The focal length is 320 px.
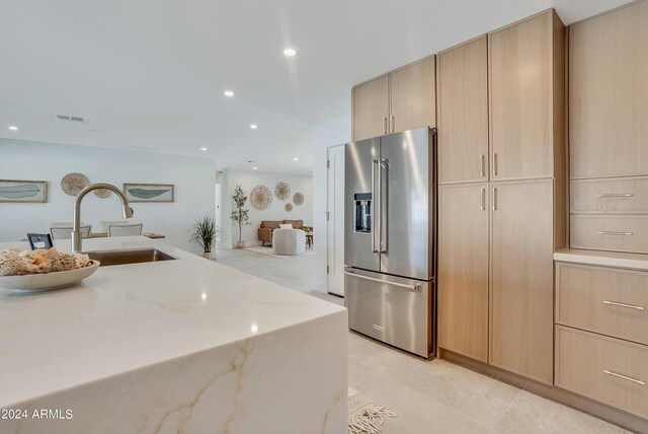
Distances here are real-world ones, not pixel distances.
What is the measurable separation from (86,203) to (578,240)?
754cm

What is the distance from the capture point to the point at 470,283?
2289 mm

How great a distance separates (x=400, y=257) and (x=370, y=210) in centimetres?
49

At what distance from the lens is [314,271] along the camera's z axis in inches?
183

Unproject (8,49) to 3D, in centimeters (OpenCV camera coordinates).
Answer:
(-248, -132, 254)

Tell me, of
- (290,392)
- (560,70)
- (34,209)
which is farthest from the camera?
(34,209)

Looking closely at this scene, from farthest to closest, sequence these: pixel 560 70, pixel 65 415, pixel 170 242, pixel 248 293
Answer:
pixel 170 242 > pixel 560 70 > pixel 248 293 > pixel 65 415

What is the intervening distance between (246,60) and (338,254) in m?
2.56

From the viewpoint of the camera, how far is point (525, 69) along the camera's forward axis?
2.04 metres

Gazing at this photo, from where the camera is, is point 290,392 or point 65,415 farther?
point 290,392

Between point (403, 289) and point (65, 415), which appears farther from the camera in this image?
point (403, 289)

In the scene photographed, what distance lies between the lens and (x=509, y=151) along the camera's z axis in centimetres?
209

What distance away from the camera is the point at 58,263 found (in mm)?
1080

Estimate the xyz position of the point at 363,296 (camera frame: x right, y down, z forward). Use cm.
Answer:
(35, 70, 286)

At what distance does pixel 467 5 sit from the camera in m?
1.94

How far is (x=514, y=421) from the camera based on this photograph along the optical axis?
1.76 meters

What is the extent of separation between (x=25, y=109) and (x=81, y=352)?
15.9 ft

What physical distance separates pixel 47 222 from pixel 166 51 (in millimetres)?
5376

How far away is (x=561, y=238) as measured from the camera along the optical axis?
2049mm

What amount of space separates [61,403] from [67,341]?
0.23 metres

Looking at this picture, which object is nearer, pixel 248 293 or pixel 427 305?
pixel 248 293

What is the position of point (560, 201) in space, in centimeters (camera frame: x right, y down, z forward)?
(150, -10, 205)

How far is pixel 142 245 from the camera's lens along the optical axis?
2244 millimetres
